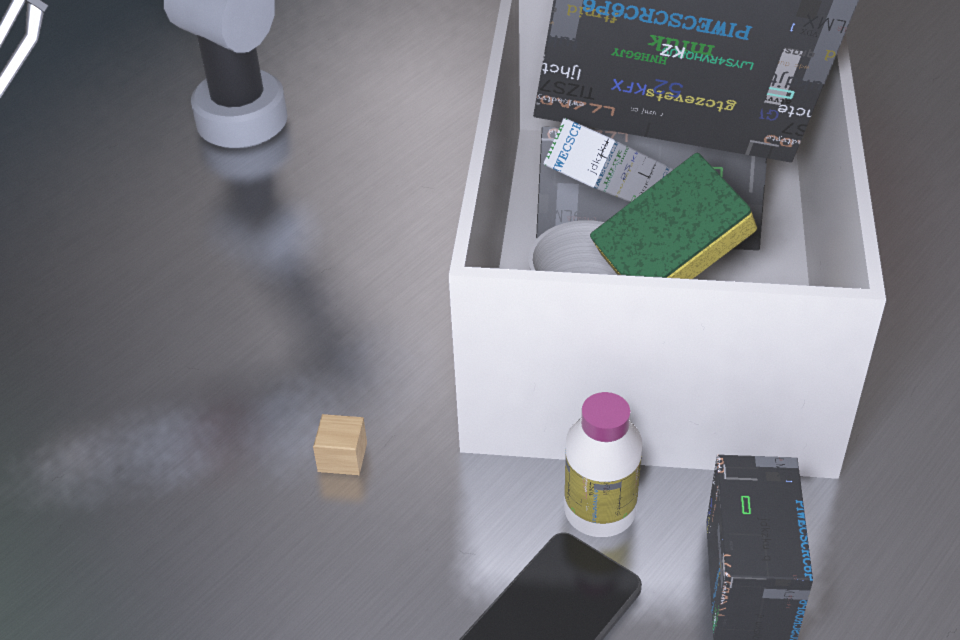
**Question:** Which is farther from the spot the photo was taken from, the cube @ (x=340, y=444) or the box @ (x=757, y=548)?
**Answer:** The cube.

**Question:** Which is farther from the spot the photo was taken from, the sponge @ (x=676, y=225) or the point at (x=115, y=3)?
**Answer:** The point at (x=115, y=3).

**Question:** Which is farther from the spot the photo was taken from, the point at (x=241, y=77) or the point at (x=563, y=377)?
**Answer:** The point at (x=241, y=77).

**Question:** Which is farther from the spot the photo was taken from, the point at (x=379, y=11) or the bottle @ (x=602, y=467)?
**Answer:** The point at (x=379, y=11).

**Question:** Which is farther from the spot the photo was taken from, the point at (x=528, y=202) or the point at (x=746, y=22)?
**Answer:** The point at (x=528, y=202).

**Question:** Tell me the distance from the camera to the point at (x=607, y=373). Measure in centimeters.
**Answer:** 84.1 cm.

